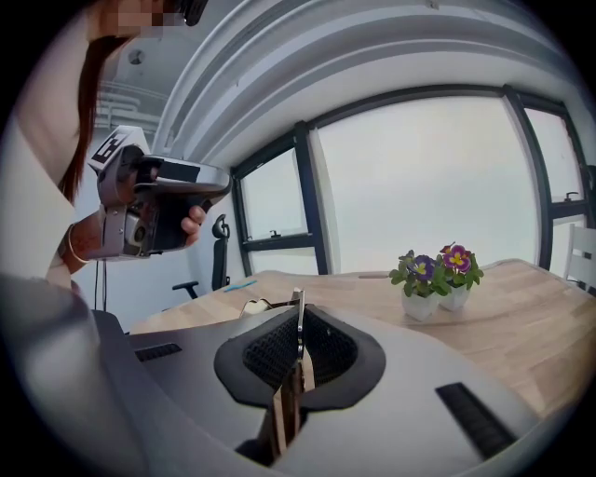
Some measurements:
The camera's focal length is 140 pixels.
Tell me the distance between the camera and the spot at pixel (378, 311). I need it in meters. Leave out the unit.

0.31

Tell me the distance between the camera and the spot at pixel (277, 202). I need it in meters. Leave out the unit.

1.21

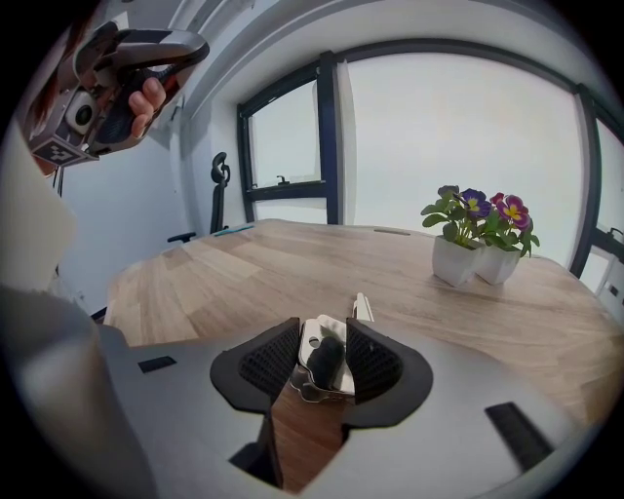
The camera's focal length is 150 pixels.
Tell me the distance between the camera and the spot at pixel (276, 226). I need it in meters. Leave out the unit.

0.63

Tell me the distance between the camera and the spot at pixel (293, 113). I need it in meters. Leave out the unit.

0.82

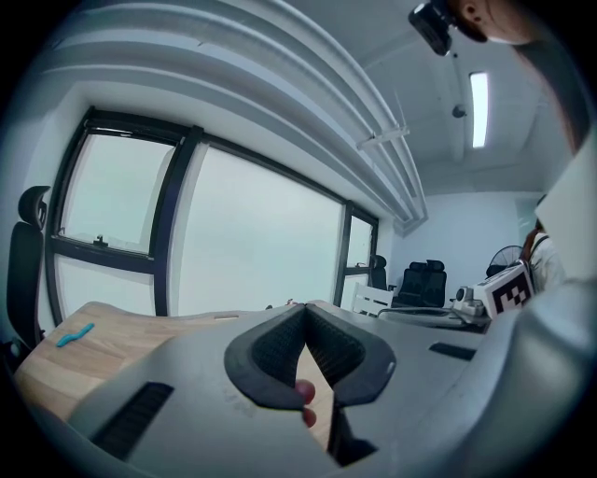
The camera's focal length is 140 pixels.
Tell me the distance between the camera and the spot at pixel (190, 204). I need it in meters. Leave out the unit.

0.78

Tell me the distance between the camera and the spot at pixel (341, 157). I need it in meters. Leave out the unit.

1.19

